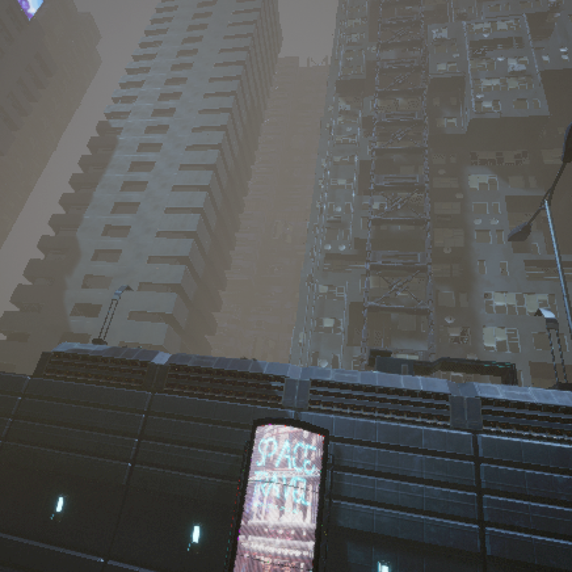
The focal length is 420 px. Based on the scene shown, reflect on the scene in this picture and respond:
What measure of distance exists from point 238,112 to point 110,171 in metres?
17.0

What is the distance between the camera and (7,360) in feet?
113

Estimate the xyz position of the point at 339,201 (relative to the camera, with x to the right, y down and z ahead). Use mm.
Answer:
(4632, -7654, 39776)

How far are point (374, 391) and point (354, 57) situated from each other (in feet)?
143

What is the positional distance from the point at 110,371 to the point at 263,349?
4930 centimetres

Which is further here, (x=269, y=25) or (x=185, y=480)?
(x=269, y=25)

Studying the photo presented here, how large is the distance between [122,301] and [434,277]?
86.7 ft

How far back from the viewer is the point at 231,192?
50668mm

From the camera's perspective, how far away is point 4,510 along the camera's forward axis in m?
14.7

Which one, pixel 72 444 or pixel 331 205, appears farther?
pixel 331 205

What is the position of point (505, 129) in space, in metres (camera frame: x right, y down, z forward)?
(18.82, -13.51, 39.67)

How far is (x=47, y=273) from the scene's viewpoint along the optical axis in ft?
128

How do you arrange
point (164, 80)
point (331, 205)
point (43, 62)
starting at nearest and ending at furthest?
point (331, 205), point (164, 80), point (43, 62)

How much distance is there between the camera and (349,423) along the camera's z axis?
15.2m

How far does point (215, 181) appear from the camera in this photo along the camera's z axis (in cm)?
4483

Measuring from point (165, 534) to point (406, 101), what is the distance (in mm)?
43039

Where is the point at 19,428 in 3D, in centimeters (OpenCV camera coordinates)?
(-1122, 598, 1621)

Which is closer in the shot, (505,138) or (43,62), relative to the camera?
(505,138)

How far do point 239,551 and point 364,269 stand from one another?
23871 mm

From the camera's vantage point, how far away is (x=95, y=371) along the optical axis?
17.6 metres

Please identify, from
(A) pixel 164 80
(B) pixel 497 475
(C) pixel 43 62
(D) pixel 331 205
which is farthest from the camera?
(C) pixel 43 62

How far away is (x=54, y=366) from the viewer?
59.0 ft

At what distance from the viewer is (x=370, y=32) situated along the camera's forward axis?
58.7 meters
